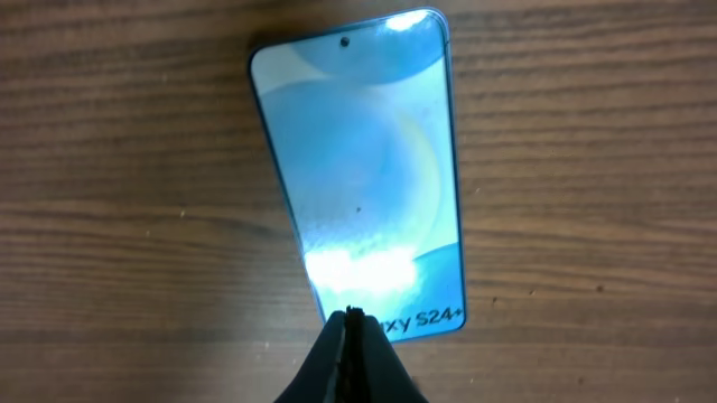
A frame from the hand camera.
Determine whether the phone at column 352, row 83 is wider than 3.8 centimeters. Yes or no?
Yes
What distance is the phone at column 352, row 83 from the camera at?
Somewhere near 13.7 centimeters.
